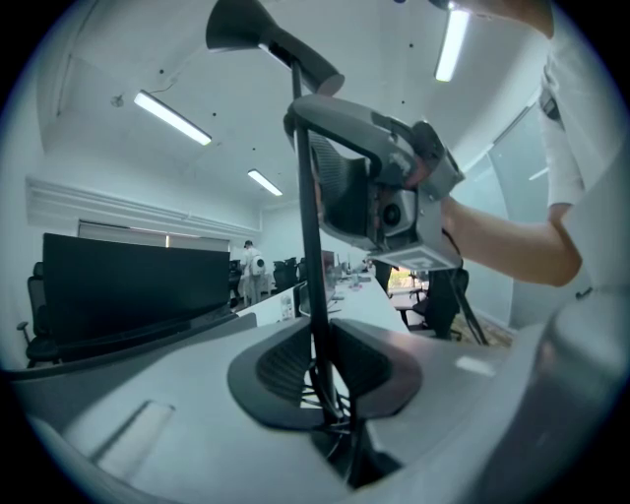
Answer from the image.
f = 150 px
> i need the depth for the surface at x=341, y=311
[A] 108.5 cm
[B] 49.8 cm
[A]
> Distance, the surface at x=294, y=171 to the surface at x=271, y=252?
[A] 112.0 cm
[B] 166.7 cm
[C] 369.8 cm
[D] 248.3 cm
[D]
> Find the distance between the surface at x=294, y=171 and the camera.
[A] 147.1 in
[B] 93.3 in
[A]
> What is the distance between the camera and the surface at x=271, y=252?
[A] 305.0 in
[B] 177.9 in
[B]
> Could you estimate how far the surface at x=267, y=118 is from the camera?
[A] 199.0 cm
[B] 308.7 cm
[A]
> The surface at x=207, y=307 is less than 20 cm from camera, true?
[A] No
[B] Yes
[A]
